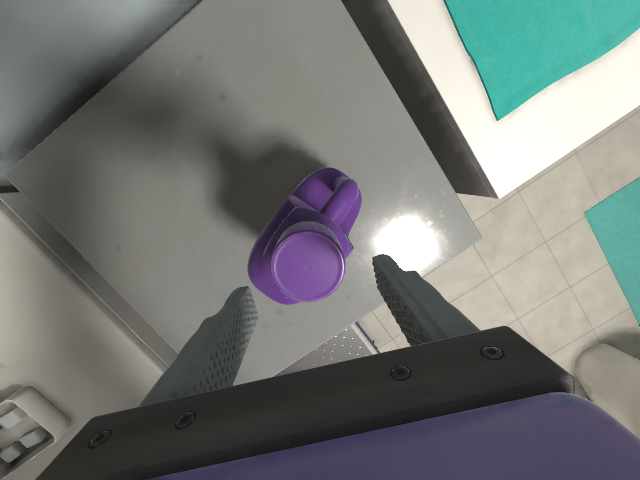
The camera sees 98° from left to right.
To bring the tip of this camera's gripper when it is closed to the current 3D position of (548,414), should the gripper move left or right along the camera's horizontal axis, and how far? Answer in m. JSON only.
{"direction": "right", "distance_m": 0.041}

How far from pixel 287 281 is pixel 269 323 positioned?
1.160 feet

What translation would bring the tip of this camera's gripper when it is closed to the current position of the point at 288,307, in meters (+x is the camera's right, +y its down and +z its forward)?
(-0.055, 0.096, 0.341)

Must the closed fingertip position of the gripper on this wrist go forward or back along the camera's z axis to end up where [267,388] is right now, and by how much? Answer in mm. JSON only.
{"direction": "back", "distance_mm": 115}

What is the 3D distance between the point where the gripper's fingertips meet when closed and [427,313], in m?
0.093

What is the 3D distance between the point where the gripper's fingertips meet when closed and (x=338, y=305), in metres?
0.357

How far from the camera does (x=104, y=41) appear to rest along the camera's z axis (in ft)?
1.324

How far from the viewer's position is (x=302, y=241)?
0.662 ft

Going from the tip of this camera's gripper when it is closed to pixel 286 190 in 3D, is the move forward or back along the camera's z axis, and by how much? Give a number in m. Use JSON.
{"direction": "forward", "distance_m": 0.292}

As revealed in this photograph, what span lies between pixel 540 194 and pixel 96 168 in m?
1.689

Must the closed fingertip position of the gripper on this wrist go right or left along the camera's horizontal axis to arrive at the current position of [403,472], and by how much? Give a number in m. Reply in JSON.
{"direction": "right", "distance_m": 0.016}

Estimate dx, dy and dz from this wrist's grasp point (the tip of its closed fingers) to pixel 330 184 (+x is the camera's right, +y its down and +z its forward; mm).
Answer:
(17, -102, 171)

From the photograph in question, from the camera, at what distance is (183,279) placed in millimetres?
506

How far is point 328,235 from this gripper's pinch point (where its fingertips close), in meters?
0.042

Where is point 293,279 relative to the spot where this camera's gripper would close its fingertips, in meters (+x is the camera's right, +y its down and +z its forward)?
(-0.016, -0.002, 0.025)

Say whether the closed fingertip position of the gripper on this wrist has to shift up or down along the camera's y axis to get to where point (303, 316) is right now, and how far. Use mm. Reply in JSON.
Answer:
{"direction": "down", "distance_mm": 114}

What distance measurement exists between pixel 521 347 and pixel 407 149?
0.451m

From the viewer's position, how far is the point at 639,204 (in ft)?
4.479

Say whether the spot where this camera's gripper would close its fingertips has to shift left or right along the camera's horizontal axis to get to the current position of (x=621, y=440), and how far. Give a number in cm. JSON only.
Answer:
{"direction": "right", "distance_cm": 4.7}

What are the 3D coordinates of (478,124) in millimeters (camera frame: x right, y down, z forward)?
(256, -186, 449)
